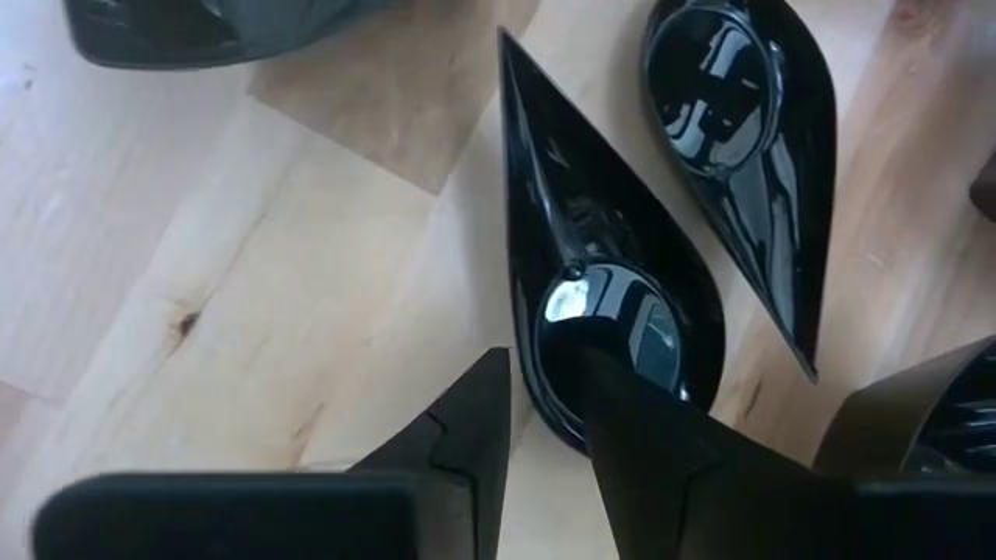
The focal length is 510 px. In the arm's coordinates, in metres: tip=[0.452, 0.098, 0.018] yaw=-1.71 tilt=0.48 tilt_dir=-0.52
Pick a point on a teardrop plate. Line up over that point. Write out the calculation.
Teardrop plate: at (613, 318)
Where the gripper would land: (546, 366)
Offset right in the image: about 0.015 m
Offset up in the image: about 0.010 m
Image right, in the arm's axes = (cos(yaw), sin(yaw)) = (cos(-1.71), sin(-1.71)) = (-0.139, -0.990)
Image up, in the arm's axes = (-sin(yaw), cos(yaw)) = (0.990, -0.139)
Move = offset right * image right + offset up * image up = 0.015 * (-0.139, -0.990) + 0.010 * (0.990, -0.139) = (0.008, -0.016) m
Goal = tip + move = (0.452, 0.098) + (0.008, -0.016) = (0.460, 0.082) m
Distance to move = sqrt(0.008^2 + (-0.016)^2) = 0.018 m
Lined up already (within 0.02 m)? 0.018 < 0.02, so yes
